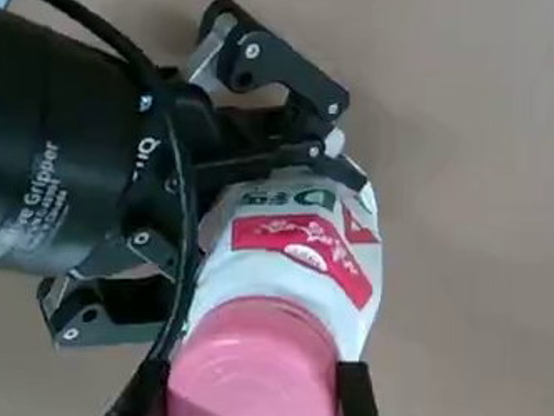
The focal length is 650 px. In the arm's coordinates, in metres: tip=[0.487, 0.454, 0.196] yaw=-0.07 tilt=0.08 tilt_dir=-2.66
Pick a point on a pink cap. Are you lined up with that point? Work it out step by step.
Pink cap: pixel (249, 415)
Going straight down, the gripper lands at: (258, 388)
Error right in the image ≈ 0.001 m
Error up in the image ≈ 0.002 m
Image right, in the arm's axes = (cos(yaw), sin(yaw)) = (cos(-0.07), sin(-0.07)) = (0.998, -0.070)
Image up, in the arm's axes = (-sin(yaw), cos(yaw)) = (0.070, 0.998)
Move = error right * image right + error up * image up = 0.001 * (0.998, -0.070) + 0.002 * (0.070, 0.998) = (0.001, 0.002) m
Goal = tip + move = (0.487, 0.454) + (0.001, 0.002) = (0.488, 0.456) m
Length of the move = sqrt(0.001^2 + 0.002^2) = 0.002 m
Lined up (within 0.02 m)? 0.002 < 0.02, so yes
